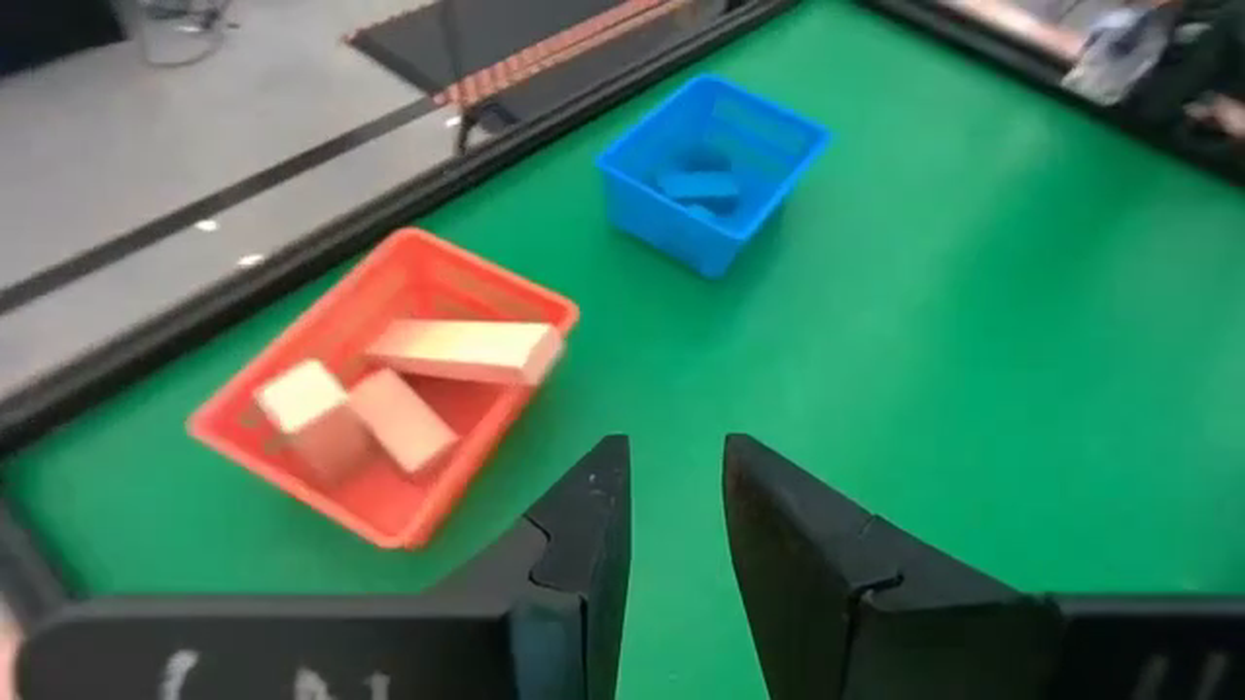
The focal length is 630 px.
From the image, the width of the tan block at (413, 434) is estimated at 1 inch.
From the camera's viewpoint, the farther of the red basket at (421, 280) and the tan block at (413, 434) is the red basket.
